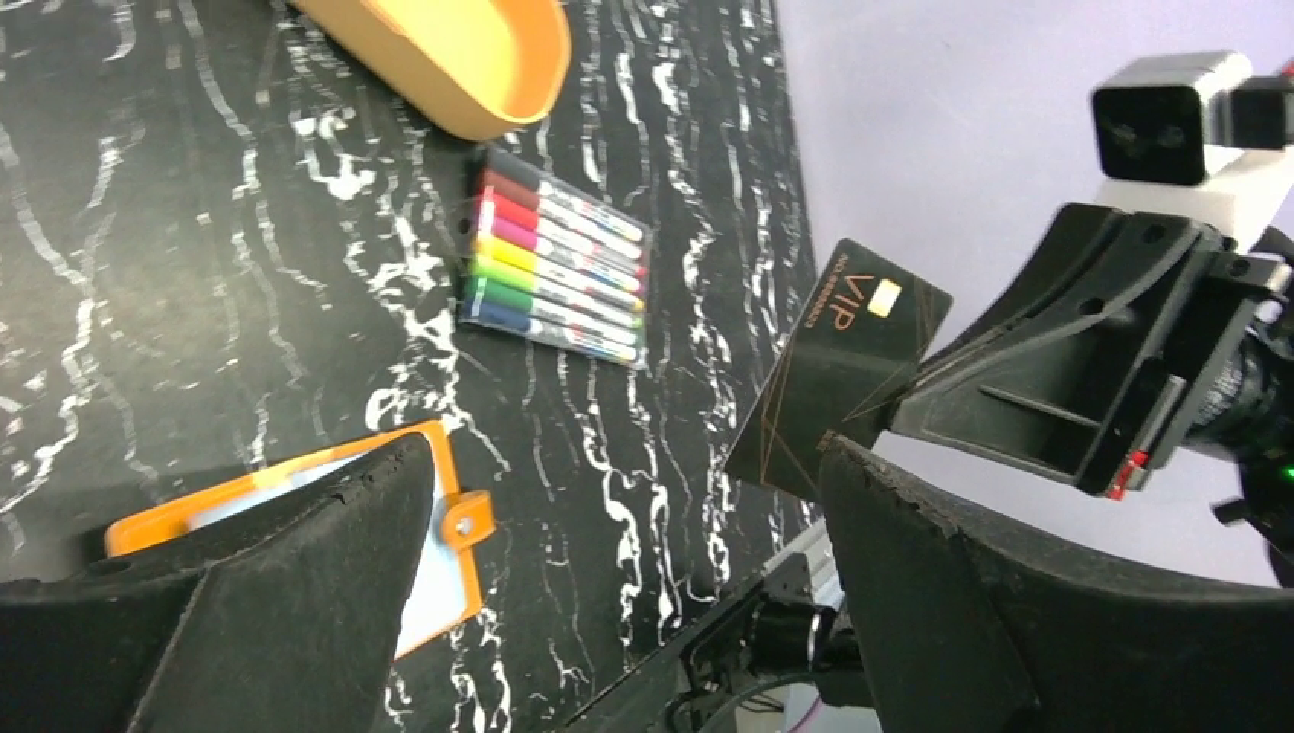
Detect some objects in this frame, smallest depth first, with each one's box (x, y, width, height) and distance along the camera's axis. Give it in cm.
- orange plastic container: [295, 0, 276, 140]; 37.9 cm
- colored marker set: [459, 147, 190, 221]; 39.7 cm

